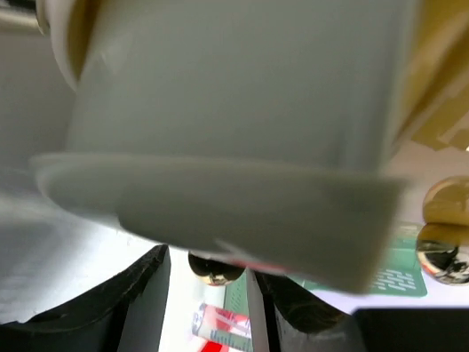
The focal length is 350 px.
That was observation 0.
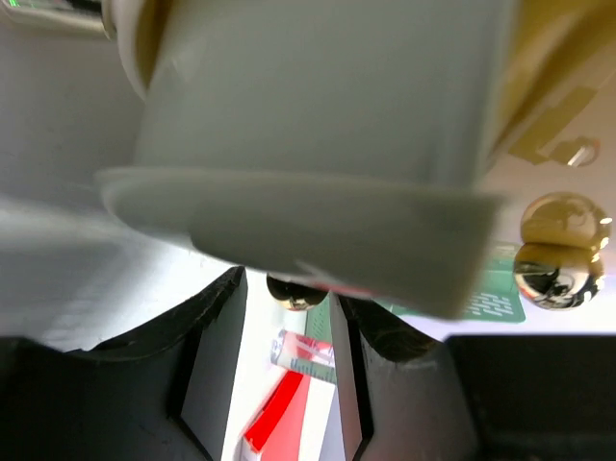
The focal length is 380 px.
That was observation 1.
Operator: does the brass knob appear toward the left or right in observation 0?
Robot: Right.
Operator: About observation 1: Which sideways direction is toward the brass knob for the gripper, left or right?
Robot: Right.
